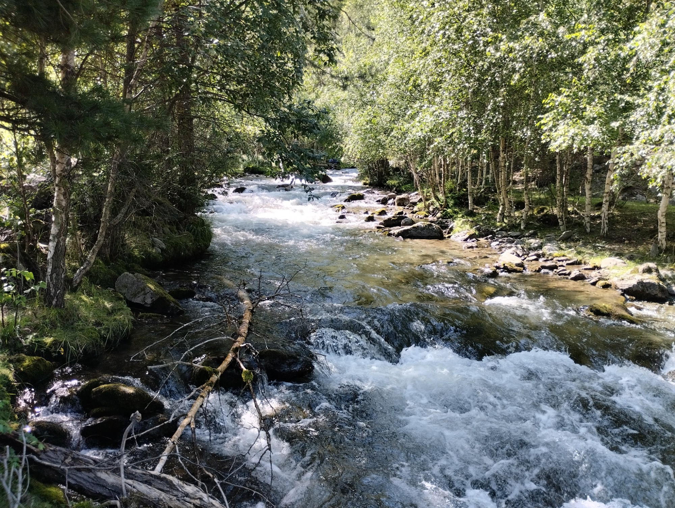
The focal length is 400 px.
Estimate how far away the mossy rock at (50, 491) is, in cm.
302.9
